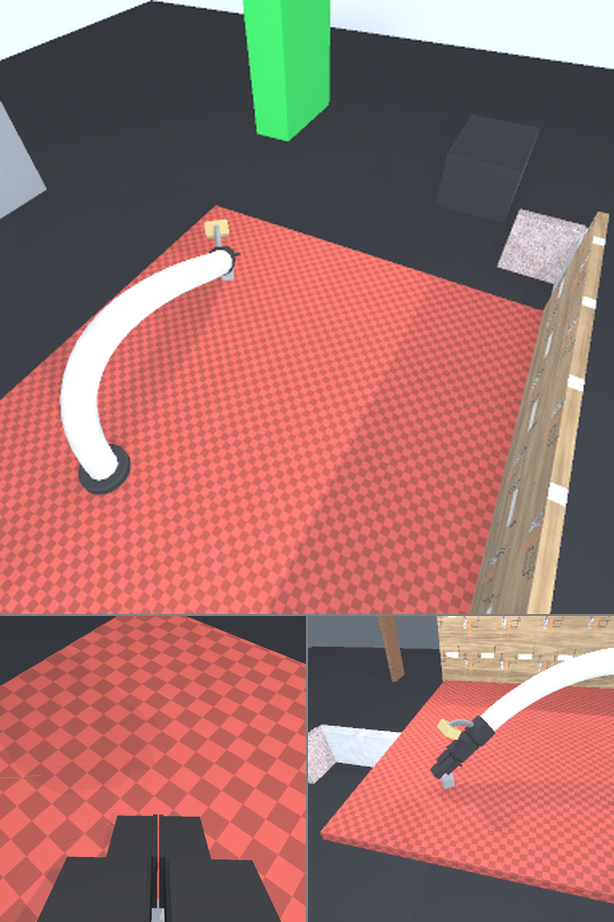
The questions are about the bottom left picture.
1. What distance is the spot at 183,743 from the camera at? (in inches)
8.1 inches
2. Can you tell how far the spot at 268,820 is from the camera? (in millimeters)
172 millimeters
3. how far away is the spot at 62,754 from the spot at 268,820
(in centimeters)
13.9 centimeters
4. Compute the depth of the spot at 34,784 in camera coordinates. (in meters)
0.185 meters
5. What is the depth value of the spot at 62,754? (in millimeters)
199 millimeters
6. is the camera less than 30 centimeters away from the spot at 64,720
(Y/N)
Y
